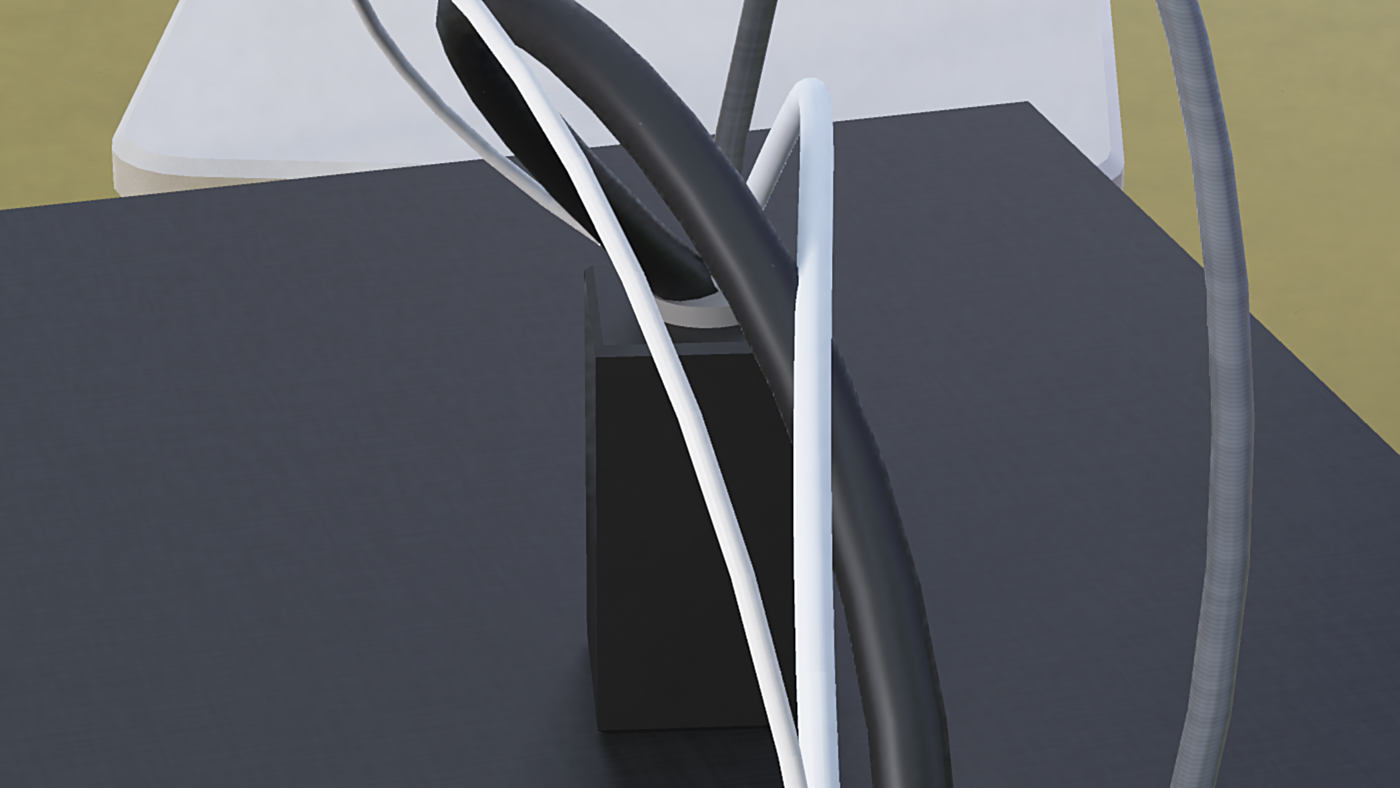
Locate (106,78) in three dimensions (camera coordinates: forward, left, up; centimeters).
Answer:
(329.8, 44.2, 23.5)

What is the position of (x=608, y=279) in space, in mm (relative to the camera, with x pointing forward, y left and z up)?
(1028, 21, 27)

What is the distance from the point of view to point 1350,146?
3.181 m

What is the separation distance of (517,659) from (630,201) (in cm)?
14.2

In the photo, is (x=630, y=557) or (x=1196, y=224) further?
(x=1196, y=224)

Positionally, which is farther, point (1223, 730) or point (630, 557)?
point (630, 557)

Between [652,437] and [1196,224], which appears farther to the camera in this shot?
[1196,224]

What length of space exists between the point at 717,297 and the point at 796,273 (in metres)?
0.262

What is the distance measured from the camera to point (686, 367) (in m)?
0.996

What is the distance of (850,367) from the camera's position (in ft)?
4.024

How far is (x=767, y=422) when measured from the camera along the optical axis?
39.48 inches

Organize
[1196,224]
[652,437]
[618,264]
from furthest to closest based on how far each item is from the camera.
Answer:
[1196,224]
[652,437]
[618,264]

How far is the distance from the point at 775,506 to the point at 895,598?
296 mm

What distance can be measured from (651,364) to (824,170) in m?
0.221

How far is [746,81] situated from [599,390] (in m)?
0.077

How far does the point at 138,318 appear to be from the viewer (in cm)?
125.5

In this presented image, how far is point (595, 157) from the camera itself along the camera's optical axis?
96.8 centimetres

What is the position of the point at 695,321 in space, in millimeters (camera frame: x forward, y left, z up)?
(1003, 1, 16)

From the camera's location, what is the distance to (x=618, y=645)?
102.3cm

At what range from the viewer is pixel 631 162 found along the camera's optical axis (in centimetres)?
136.7

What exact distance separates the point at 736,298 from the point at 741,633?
0.290m

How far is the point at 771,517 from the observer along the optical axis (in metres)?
1.013

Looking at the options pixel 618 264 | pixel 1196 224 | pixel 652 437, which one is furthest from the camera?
pixel 1196 224
